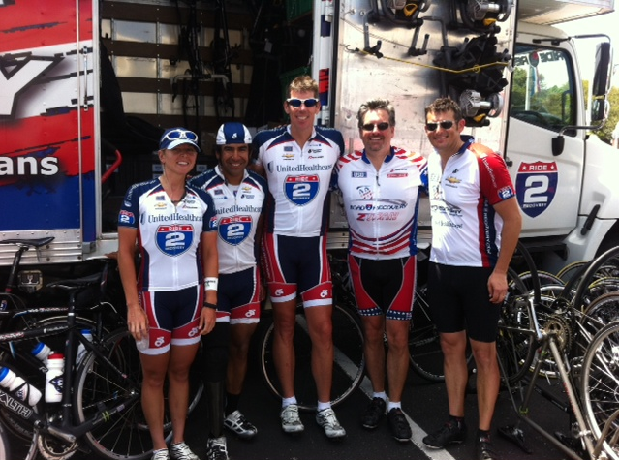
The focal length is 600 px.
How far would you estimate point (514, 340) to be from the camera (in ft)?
12.2

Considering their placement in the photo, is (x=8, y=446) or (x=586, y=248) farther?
(x=586, y=248)

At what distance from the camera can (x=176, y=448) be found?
9.82ft

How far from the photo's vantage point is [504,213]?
2.98 metres

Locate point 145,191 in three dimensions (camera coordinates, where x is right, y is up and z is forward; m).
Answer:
(-0.76, 0.18, 2.76)

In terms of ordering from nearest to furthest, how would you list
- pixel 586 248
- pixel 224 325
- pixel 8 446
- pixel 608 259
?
pixel 8 446
pixel 224 325
pixel 608 259
pixel 586 248

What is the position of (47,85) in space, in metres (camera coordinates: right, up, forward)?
(-1.30, 0.71, 2.96)

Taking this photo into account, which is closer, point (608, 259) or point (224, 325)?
point (224, 325)

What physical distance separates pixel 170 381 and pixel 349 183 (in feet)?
4.67

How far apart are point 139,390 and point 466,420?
1941mm

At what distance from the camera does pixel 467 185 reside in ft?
10.1

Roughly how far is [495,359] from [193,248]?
1672 mm

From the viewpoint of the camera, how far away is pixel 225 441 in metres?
3.09

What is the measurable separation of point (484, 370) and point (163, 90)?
4.16m

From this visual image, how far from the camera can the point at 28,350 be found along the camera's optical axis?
3021 mm

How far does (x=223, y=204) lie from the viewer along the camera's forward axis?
310 centimetres

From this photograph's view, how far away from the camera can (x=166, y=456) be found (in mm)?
2924

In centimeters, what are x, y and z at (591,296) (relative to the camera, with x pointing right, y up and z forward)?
(193, -46, 410)

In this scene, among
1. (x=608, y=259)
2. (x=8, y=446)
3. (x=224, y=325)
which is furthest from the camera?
(x=608, y=259)

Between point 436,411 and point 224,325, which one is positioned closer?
point 224,325

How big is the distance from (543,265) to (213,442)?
12.0 feet

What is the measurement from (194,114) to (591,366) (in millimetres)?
4257

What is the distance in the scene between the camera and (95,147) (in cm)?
310
